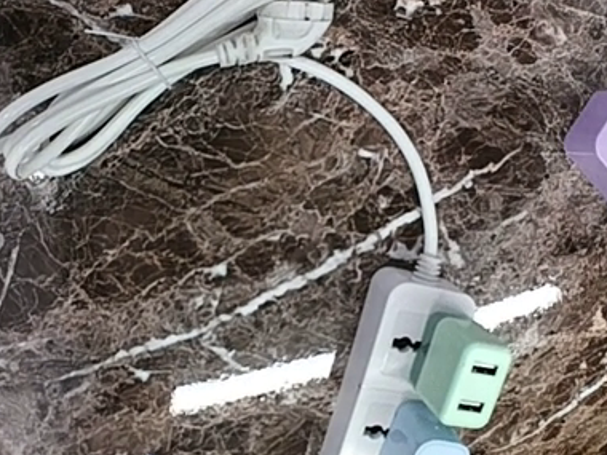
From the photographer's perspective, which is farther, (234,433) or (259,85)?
(234,433)

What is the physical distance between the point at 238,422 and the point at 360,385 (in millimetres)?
74

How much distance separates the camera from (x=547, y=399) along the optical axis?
1.032 ft

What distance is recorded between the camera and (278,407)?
29.0 cm

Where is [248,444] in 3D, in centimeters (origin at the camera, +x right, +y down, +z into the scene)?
(-3.0, 12.2, 29.1)

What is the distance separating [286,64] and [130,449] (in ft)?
0.738

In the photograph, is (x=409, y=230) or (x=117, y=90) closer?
(x=117, y=90)

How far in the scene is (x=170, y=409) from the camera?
282 mm

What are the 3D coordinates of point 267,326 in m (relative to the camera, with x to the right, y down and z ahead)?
(-0.019, 0.051, 0.282)

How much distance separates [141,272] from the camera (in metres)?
0.269

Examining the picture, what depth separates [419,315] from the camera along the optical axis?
0.849 feet

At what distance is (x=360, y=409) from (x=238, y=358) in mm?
69

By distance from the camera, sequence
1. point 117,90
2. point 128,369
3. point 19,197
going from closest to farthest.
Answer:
point 117,90
point 19,197
point 128,369

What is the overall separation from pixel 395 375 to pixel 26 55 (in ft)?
0.808

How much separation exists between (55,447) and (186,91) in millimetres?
213

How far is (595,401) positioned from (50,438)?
345mm

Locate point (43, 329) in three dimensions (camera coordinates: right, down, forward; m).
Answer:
(-0.138, 0.054, 0.266)

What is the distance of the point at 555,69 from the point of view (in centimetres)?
28.2

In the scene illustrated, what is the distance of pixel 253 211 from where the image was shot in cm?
27.2

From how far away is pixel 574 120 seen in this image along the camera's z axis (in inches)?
11.36

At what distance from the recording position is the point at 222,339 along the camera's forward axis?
11.02 inches

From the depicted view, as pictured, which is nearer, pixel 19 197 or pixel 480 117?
pixel 19 197

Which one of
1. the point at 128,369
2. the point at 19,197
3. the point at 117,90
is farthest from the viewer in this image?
the point at 128,369
